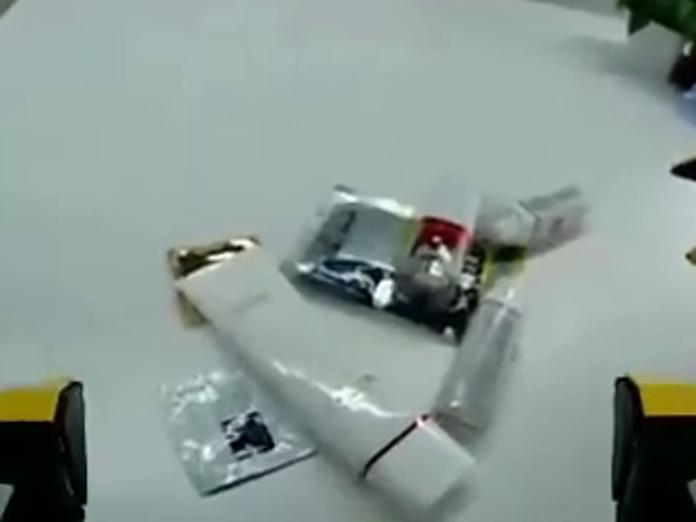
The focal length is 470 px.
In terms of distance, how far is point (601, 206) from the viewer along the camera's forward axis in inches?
16.75

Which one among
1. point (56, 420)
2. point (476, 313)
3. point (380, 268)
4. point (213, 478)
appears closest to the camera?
point (56, 420)

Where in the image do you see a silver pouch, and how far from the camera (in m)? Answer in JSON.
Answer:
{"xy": [346, 242], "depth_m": 0.333}

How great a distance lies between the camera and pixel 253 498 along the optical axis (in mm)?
200

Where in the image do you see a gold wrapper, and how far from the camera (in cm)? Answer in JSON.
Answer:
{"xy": [208, 257], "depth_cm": 30.4}

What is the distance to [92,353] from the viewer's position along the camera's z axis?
236 millimetres

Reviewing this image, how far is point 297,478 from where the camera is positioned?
0.212m

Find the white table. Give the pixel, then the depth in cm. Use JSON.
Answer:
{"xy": [132, 103], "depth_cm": 43.4}

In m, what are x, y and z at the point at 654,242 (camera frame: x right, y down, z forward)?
(0.302, -0.007, 0.396)

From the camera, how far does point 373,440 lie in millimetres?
205

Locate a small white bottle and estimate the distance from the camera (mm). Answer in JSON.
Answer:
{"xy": [540, 219], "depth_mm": 350}

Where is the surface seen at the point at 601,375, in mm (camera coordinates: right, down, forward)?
(167, 82, 277)

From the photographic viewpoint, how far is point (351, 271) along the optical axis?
31.2cm

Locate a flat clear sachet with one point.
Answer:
[235,431]

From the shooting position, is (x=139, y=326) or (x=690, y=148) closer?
(x=139, y=326)

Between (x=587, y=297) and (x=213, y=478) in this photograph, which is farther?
(x=587, y=297)

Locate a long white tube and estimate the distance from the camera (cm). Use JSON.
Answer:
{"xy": [313, 382], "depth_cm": 22.6}

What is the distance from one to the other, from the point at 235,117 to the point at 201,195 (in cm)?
13.0

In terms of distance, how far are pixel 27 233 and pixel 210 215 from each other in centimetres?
14.2

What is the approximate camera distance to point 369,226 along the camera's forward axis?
34.8 cm

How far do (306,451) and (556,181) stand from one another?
1.201 feet

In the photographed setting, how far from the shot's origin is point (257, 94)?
0.482 m

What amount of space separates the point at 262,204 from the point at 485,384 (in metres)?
0.212
